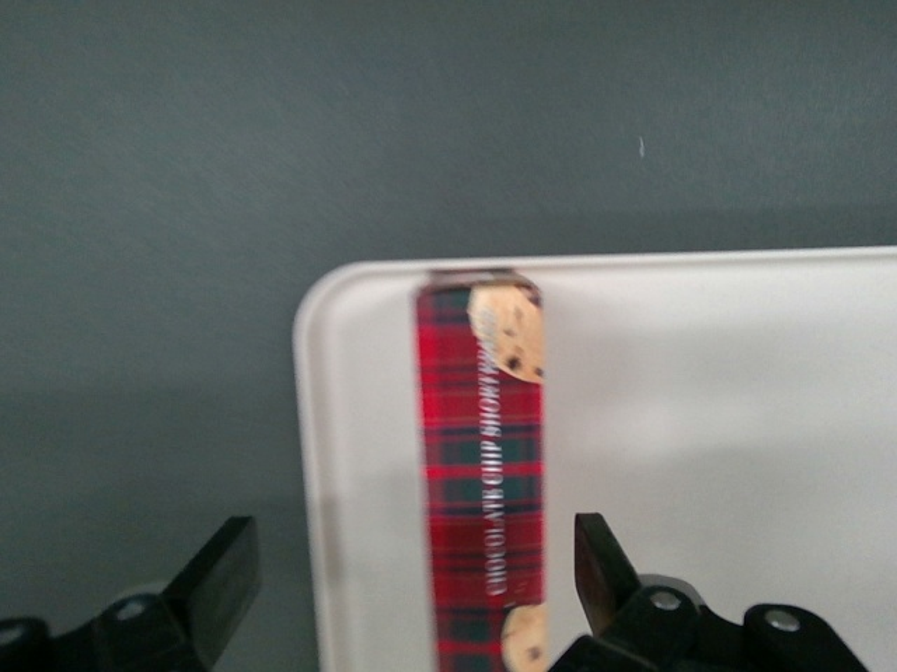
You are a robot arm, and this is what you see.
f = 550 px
### How far is the tray at (729, 420) from the end of the gripper fingers (centimetres)? Leave out the unit.
15.6

### quick check: the red cookie box at (481, 478) left or right of the tool tip
right

### To point directly at the red cookie box at (481, 478), which way does the arm need to shift in the wrist camera view, upward or downward?
up

### the depth at the red cookie box at (481, 478) (centimetres)? Leave out the unit.
15.7

